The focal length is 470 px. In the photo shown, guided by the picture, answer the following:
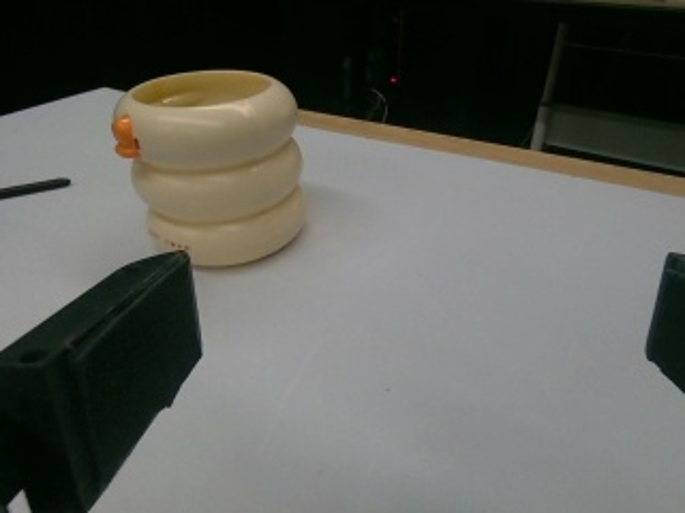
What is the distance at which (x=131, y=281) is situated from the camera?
0.077m

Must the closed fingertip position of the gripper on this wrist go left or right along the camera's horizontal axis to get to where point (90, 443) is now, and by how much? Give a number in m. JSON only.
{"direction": "left", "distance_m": 0.051}

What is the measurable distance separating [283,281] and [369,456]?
125 mm

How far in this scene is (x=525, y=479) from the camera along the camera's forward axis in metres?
0.171

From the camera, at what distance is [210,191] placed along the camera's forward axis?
25.9 centimetres

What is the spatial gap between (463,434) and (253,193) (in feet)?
0.552

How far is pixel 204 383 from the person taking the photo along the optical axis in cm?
22.0

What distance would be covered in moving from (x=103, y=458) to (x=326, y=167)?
0.366 meters

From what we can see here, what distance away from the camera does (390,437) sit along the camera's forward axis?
0.190 meters

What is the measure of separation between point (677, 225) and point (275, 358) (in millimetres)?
290

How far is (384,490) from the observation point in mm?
172

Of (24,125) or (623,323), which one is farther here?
(24,125)

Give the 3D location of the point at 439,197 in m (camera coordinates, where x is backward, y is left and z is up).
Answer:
(-0.358, -0.076, 0.046)

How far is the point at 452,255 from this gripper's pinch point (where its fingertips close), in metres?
0.190

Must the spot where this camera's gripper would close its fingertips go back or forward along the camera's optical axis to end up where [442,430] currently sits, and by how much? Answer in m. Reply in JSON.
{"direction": "forward", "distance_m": 0.080}

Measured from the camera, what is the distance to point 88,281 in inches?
11.48

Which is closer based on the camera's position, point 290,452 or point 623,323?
point 290,452

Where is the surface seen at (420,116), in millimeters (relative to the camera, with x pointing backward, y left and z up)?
(-1773, -304, 541)

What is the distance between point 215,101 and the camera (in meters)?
0.308

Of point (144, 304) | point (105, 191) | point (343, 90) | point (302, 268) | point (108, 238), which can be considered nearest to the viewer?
point (144, 304)

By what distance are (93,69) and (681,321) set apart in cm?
112.7

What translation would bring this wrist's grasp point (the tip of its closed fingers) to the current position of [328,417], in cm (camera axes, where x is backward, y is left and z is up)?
(-8.9, 2.5, -6.3)

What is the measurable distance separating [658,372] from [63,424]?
23.8 cm

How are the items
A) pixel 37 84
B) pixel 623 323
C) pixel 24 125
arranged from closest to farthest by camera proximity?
pixel 623 323 → pixel 24 125 → pixel 37 84

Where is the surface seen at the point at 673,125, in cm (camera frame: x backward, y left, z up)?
(-133.3, -101.5, 40.5)

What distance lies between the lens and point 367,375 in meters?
0.218
